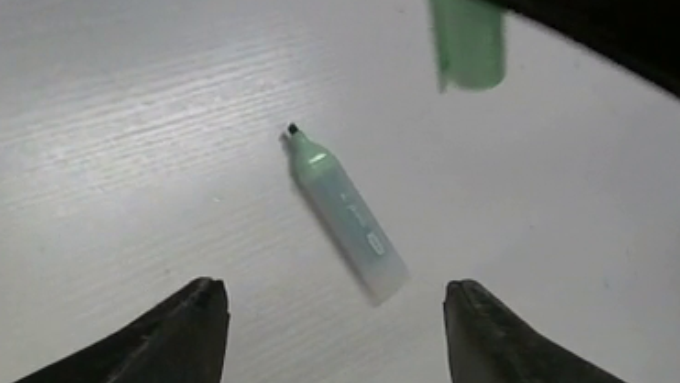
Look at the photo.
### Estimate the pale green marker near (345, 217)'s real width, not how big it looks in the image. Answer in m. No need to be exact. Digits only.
0.03

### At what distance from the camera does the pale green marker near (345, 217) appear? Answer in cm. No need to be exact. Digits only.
37

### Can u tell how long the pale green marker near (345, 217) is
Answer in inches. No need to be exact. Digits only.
4

